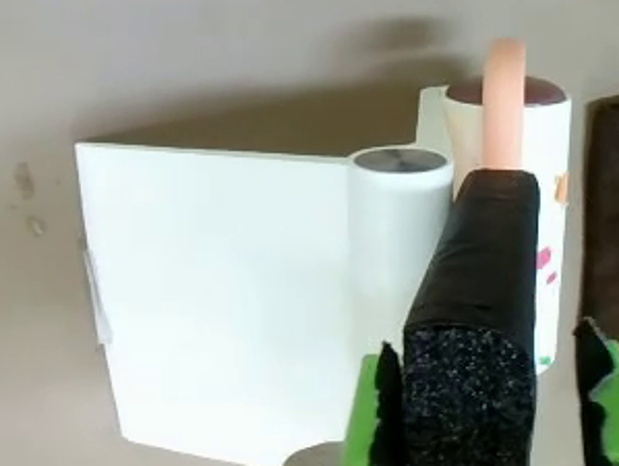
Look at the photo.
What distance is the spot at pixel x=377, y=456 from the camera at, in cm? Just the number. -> 11.5
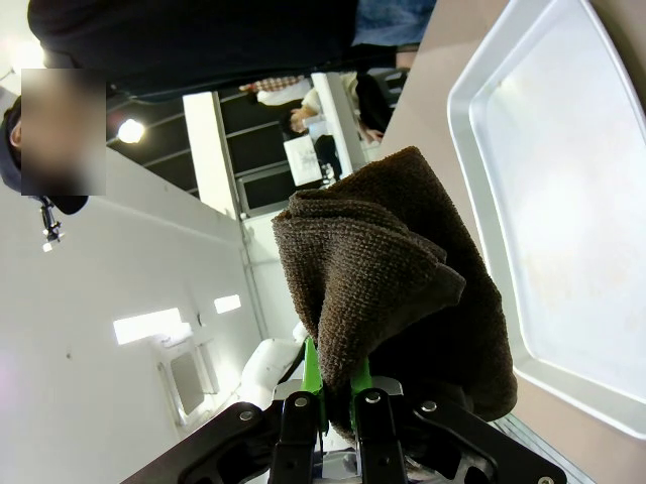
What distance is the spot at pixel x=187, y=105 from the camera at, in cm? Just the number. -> 563.7
